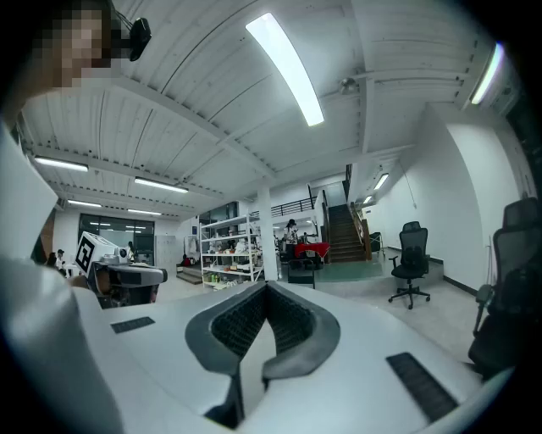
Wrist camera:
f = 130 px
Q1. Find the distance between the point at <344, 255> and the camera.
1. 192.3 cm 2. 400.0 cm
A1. 2

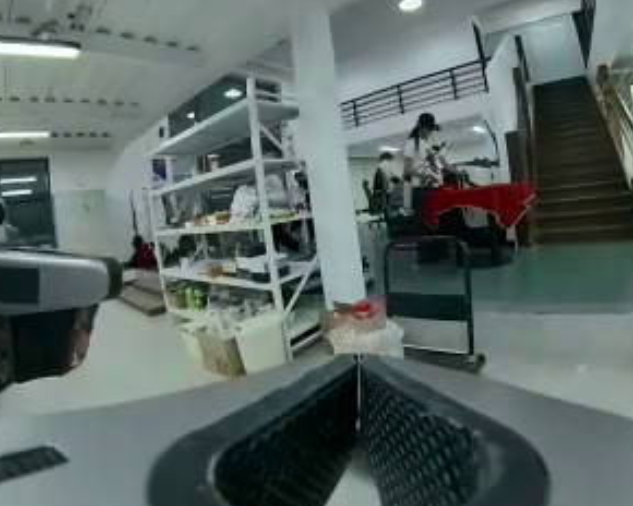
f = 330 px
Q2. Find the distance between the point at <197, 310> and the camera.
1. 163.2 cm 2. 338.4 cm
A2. 2

